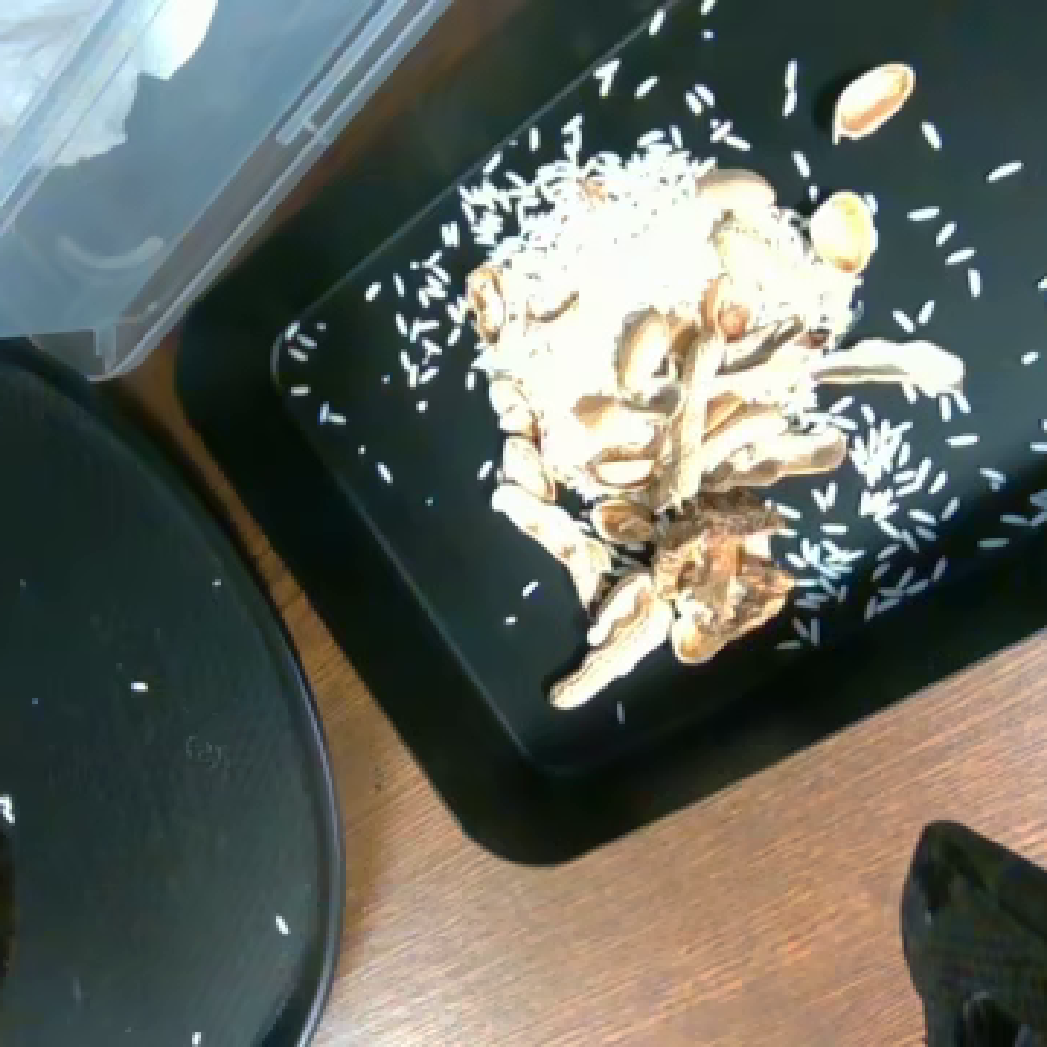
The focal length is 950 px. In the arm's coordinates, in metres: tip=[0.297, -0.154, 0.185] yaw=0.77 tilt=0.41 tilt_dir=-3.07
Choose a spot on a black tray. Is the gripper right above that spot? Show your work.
Black tray: pixel (414, 565)
Spot straight below the gripper: (656, 554)
Gap right in the picture ~ -0.078 m
Gap up in the picture ~ -0.014 m
Picture right, in the arm's axes = (cos(yaw), sin(yaw)) = (cos(0.77), sin(0.77)) = (0.718, 0.696)
Picture up, in the arm's axes = (-sin(yaw), cos(yaw)) = (-0.696, 0.718)
Move = gap right * picture right + gap up * picture up = -0.078 * (0.718, 0.696) + (-0.014) * (-0.696, 0.718) = (-0.046, -0.064) m
Target = tip + move = (0.297, -0.154) + (-0.046, -0.064) = (0.251, -0.218) m
Length of the move = sqrt((-0.046)**2 + (-0.064)**2) = 0.079 m
Lined up (within 0.02 m)? 0.079 >= 0.02, so no
